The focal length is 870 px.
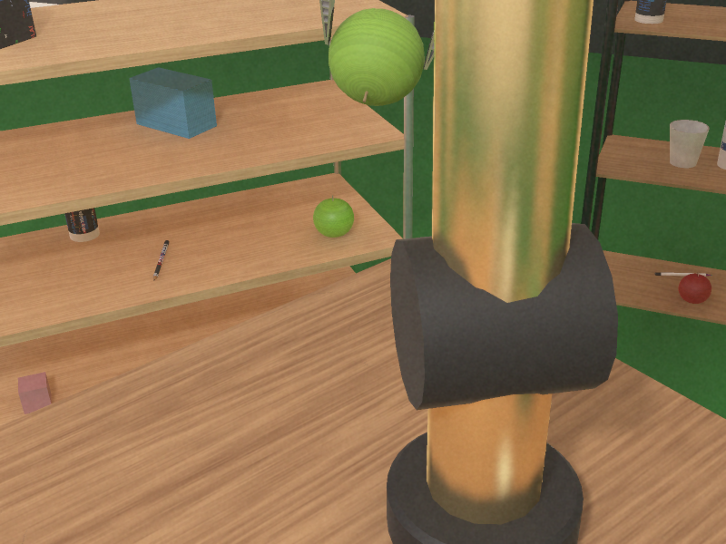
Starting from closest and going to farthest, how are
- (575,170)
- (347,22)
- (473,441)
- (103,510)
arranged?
(575,170) → (473,441) → (103,510) → (347,22)

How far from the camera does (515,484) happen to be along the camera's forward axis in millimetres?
473

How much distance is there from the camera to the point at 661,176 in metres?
1.83

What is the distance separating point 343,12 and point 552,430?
0.85 metres

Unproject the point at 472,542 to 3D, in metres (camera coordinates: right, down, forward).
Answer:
(0.060, 0.148, 0.474)

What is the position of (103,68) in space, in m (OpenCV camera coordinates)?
(-0.334, -0.262, 1.118)

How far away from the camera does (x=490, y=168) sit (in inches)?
14.95

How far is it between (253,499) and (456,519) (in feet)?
0.45

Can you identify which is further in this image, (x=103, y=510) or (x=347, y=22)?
(x=347, y=22)

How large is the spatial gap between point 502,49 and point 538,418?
200mm

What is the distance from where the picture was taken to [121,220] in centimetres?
153.9

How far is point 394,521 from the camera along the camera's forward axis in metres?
0.50

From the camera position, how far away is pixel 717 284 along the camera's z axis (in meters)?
2.04

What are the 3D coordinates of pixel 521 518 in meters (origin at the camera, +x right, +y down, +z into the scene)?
(0.089, 0.138, 0.488)

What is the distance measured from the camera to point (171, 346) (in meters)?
1.53

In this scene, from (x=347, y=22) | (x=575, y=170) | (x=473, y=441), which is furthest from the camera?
(x=347, y=22)

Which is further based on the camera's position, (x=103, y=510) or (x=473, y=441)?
(x=103, y=510)

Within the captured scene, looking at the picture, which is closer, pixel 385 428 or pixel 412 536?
pixel 412 536

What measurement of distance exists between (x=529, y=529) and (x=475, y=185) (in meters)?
0.21

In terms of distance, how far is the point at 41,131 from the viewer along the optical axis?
1.40 m

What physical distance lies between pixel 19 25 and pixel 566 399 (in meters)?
0.92

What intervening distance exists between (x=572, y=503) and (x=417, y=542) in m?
0.09

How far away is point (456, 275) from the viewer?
413 millimetres
